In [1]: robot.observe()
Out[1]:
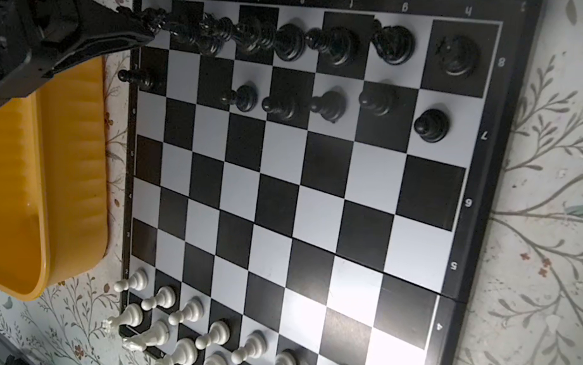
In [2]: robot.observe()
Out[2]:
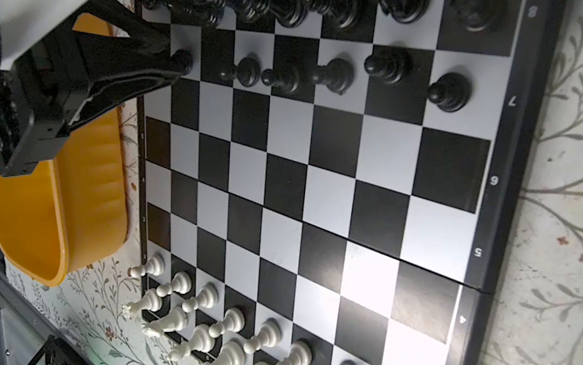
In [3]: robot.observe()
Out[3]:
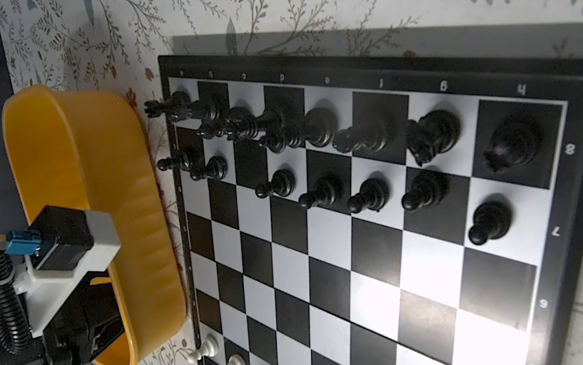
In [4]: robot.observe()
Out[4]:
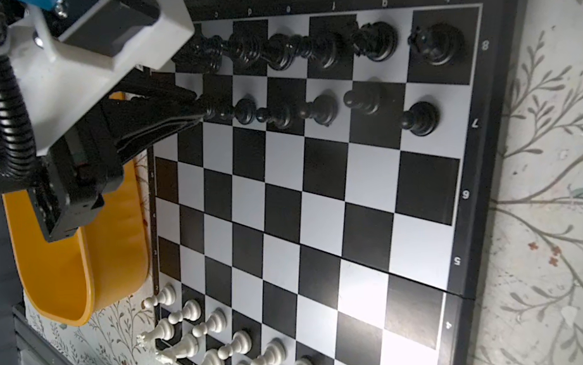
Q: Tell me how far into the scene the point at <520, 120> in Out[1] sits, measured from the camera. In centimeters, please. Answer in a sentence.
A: Measured from the camera, the point at <520, 120> in Out[1] is 20.5 cm away.
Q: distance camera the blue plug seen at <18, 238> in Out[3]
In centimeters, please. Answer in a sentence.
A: By my estimate, the blue plug seen at <18, 238> in Out[3] is 27.5 cm from the camera.
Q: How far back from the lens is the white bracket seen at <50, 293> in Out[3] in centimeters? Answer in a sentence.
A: The camera's distance to the white bracket seen at <50, 293> in Out[3] comes out to 30.5 cm.
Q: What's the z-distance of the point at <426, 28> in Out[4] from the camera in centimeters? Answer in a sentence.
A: From the lens, the point at <426, 28> in Out[4] is about 18.0 cm away.
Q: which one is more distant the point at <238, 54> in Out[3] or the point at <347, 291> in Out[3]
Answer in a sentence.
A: Of the point at <238, 54> in Out[3] and the point at <347, 291> in Out[3], the more distant from the viewpoint is the point at <238, 54> in Out[3].
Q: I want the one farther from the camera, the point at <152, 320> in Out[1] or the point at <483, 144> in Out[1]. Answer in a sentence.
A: Comparing the point at <483, 144> in Out[1] and the point at <152, 320> in Out[1], the more distant object is the point at <152, 320> in Out[1].
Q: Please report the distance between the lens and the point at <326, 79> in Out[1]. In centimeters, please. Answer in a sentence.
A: Measured from the camera, the point at <326, 79> in Out[1] is 24.7 cm away.
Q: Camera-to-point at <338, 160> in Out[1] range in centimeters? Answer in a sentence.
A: The point at <338, 160> in Out[1] lies at roughly 24.7 cm from the camera.
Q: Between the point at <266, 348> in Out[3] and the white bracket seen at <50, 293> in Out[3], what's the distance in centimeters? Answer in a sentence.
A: A string stretched from the point at <266, 348> in Out[3] to the white bracket seen at <50, 293> in Out[3] would measure 15.5 cm.
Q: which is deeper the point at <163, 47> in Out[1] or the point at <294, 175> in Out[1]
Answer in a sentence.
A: Checking the point at <163, 47> in Out[1] against the point at <294, 175> in Out[1], the farther from the camera turns out to be the point at <163, 47> in Out[1].
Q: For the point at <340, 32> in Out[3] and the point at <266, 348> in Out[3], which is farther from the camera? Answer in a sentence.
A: Of the two, the point at <340, 32> in Out[3] and the point at <266, 348> in Out[3], the farther is the point at <266, 348> in Out[3].
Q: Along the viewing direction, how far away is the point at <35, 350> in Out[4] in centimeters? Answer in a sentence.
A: The camera's distance to the point at <35, 350> in Out[4] comes out to 67.4 cm.
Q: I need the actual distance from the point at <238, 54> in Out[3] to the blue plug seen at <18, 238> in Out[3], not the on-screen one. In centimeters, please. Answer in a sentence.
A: Taking depth into account, the point at <238, 54> in Out[3] and the blue plug seen at <18, 238> in Out[3] are 17.4 cm apart.
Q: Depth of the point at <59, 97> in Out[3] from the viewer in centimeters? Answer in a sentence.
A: Along the camera's viewing axis, the point at <59, 97> in Out[3] is 33.9 cm out.
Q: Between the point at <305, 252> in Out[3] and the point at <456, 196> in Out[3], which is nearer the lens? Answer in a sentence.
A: Of the two, the point at <456, 196> in Out[3] and the point at <305, 252> in Out[3], the one nearest the camera is the point at <456, 196> in Out[3].
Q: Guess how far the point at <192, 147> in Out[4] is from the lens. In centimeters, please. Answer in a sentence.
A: From the lens, the point at <192, 147> in Out[4] is about 33.0 cm away.
